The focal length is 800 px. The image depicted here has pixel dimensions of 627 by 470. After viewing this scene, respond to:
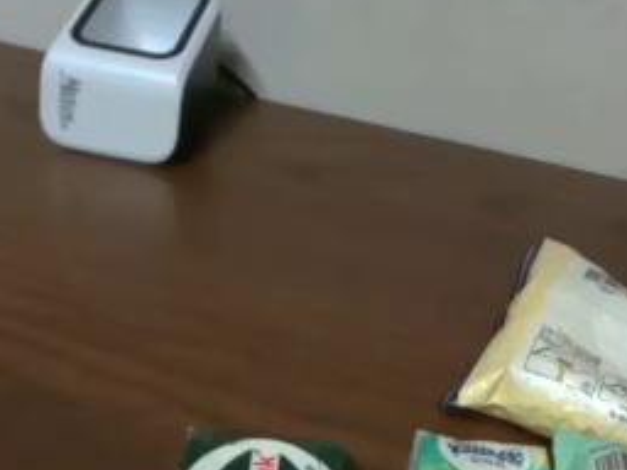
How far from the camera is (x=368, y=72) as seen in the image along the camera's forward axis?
60.5cm

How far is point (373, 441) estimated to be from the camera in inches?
13.01

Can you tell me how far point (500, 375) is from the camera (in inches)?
12.84

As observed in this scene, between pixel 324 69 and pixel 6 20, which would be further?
pixel 6 20

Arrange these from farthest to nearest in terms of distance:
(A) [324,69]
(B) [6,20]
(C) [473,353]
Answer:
(B) [6,20]
(A) [324,69]
(C) [473,353]

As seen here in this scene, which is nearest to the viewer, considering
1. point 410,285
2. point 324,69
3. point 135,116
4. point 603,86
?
point 410,285

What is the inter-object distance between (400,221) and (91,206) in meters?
0.180

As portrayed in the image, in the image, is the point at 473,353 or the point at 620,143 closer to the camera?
the point at 473,353

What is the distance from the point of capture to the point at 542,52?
0.563 m

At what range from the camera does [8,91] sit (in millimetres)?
592

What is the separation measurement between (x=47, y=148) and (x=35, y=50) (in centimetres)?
17.9

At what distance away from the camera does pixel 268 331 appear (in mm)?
386

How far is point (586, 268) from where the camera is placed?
0.379 metres

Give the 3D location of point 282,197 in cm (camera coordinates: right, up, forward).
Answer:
(-1.7, 2.3, 50.3)

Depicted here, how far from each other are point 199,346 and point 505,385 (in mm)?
141

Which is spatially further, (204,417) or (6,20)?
(6,20)

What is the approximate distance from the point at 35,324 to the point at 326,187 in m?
0.209

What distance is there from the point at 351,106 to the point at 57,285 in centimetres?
29.4

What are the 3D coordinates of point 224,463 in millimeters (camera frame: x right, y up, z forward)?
(-30, -80, 281)

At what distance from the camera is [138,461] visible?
0.311 m

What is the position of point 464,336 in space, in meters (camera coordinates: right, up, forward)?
(0.077, -0.052, 0.397)

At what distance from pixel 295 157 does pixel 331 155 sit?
0.090 feet

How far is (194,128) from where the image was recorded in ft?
1.856
